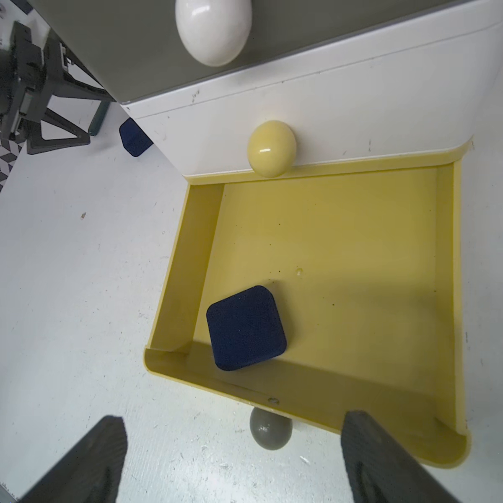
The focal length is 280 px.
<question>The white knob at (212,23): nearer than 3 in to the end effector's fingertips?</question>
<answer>no</answer>
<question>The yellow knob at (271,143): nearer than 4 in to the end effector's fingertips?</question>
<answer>no</answer>
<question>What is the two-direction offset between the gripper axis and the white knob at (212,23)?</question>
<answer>left by 0.3 in, up by 4.5 in</answer>
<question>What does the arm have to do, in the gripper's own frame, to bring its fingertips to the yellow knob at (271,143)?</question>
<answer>right by 1.0 in, up by 2.9 in, forward by 4.1 in</answer>
